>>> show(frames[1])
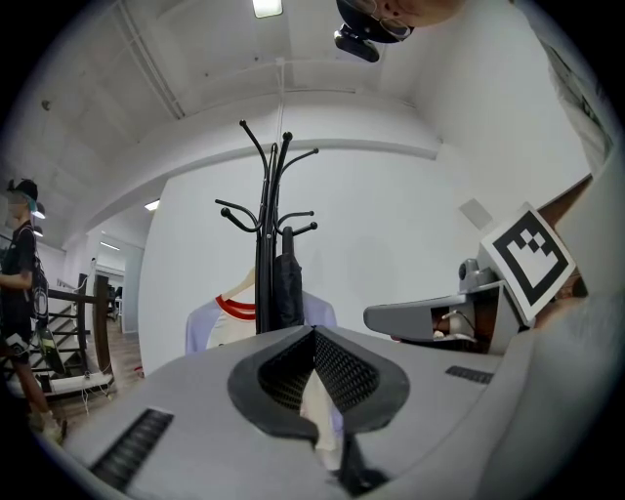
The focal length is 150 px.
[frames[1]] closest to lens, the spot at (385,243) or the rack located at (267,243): The rack located at (267,243)
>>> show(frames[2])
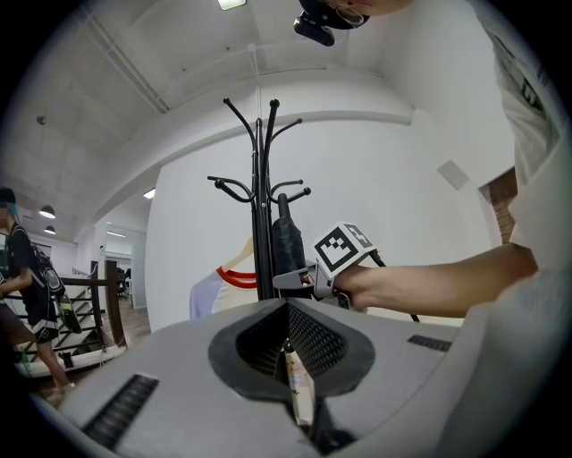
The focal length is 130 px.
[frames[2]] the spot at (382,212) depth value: 63 centimetres
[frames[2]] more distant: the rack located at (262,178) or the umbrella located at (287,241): The rack
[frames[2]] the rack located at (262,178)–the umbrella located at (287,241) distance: 19 centimetres
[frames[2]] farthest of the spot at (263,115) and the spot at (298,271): The spot at (263,115)
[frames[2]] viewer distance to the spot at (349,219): 64 centimetres
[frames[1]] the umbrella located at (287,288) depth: 32 centimetres
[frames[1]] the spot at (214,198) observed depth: 83 centimetres
